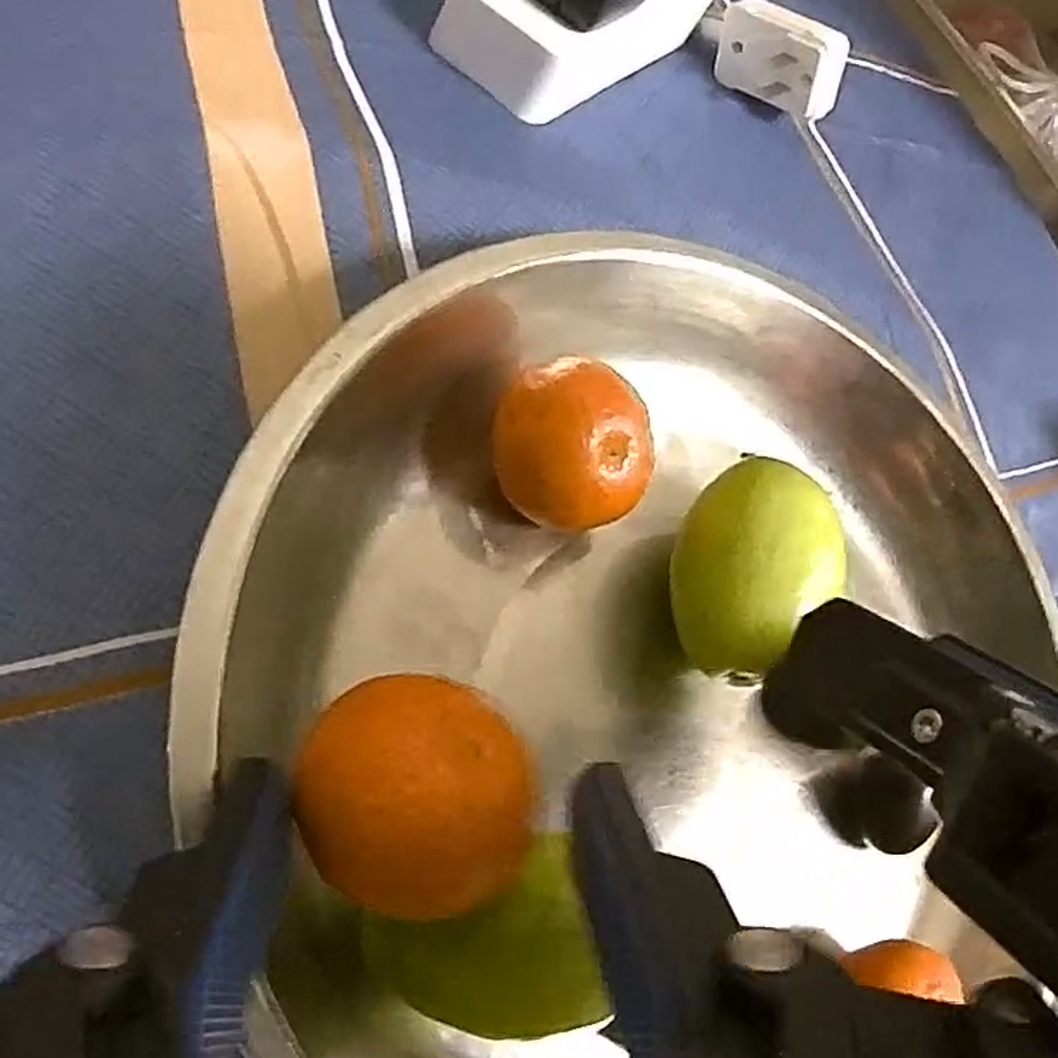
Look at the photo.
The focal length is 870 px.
The real width of the orange @ [415, 799] is roughly 3.3 cm.
In terms of distance to the camera, between the metal bowl and the orange @ [415, 799] the larger belongs to the metal bowl.
The distance from the metal bowl @ [360, 549] to the orange @ [415, 799] is 7.4 cm.
